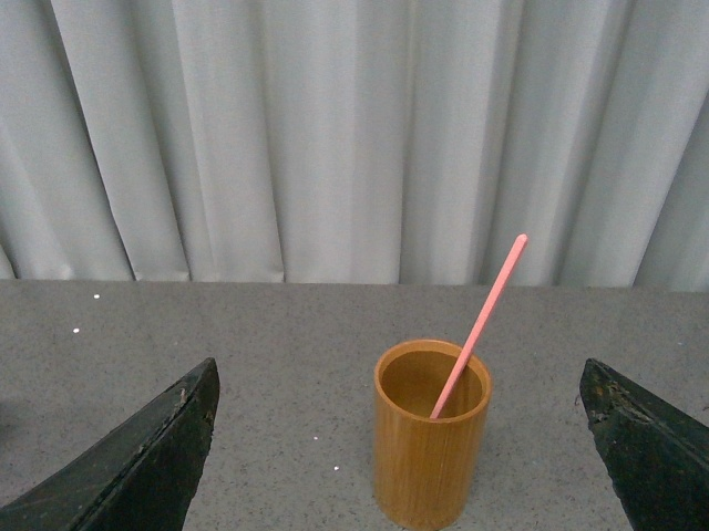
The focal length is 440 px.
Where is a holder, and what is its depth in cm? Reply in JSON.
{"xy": [430, 455], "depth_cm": 29.5}
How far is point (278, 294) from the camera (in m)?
0.632
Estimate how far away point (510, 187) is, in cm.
63.5
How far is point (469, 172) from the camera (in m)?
0.577
